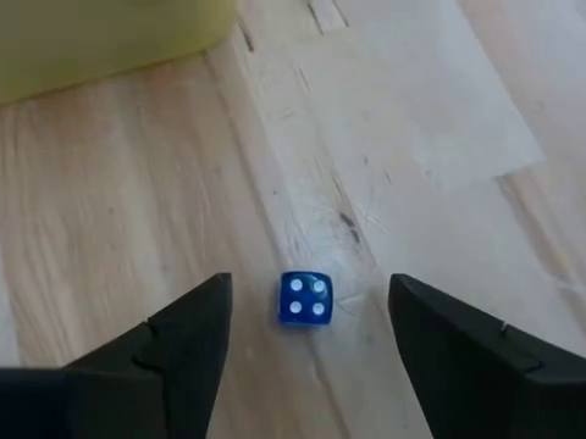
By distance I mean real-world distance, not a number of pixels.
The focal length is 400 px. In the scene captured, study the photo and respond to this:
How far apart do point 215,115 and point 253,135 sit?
15mm

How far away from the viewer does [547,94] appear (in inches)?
5.72

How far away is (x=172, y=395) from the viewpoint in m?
0.062

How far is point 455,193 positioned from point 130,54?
0.115 m

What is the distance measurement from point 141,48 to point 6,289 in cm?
8.4

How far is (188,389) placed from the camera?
70 mm

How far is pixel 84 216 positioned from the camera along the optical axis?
11.8 cm

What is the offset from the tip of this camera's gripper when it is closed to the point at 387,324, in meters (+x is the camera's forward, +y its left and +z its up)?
(0.008, -0.022, -0.012)

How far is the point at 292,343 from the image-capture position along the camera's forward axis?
11.3 centimetres

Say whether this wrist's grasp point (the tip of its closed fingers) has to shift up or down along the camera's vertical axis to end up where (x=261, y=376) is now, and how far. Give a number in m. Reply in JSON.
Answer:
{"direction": "down", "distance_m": 0.025}

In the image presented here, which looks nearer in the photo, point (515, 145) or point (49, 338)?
point (49, 338)

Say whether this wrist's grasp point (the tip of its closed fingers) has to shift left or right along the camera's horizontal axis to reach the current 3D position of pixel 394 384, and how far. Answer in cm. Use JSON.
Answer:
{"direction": "right", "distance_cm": 2.3}

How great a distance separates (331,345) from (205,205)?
0.184 feet

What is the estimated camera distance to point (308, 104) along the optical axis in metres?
0.136

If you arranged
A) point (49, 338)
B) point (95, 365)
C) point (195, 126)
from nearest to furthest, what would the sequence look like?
point (95, 365), point (49, 338), point (195, 126)

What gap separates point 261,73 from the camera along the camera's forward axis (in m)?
0.138

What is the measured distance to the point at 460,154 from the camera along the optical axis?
0.444 feet

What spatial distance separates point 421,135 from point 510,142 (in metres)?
0.031

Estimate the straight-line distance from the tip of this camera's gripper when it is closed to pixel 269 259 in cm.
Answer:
1.8

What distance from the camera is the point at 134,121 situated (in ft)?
0.421

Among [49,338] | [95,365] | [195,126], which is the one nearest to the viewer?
[95,365]

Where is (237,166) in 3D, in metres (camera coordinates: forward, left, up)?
(0.127, 0.018, 0.017)

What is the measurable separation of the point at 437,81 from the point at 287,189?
0.224ft

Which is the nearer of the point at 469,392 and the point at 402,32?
the point at 469,392

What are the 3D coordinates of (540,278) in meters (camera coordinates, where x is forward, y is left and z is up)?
(0.125, -0.076, -0.018)

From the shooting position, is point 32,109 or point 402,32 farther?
point 402,32

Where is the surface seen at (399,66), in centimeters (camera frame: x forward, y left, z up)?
(14.3, -3.8, 5.5)
